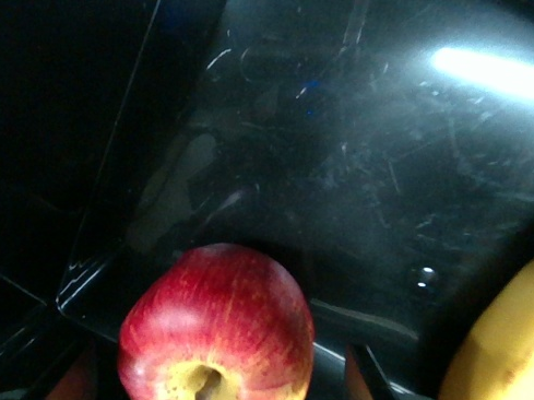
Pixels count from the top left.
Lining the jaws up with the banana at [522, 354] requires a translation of 107 mm to the right and 12 mm up.
